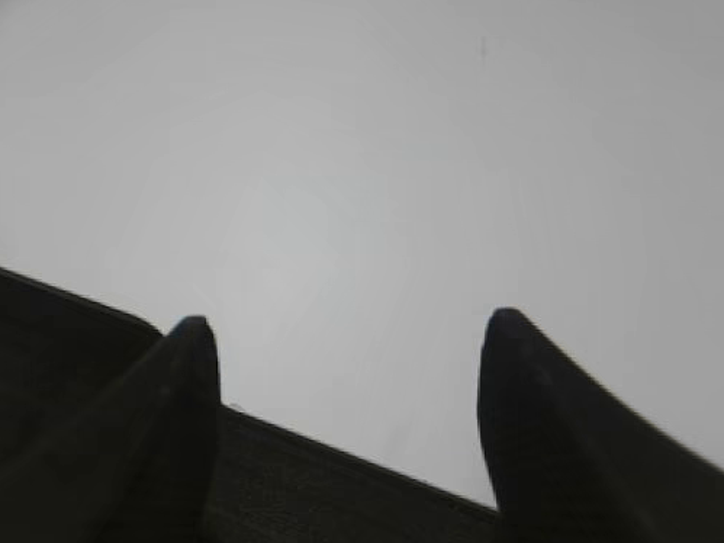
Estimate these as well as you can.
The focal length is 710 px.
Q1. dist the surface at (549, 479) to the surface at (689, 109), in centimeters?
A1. around 33.8 centimeters

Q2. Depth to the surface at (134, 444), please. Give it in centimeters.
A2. around 8.2 centimeters

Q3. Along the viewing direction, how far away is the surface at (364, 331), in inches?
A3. around 13.0 inches

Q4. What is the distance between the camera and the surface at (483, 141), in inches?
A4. around 14.5 inches

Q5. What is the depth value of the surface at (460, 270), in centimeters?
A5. around 34.1 centimeters

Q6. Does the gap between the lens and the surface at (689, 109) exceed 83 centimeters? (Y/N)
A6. N

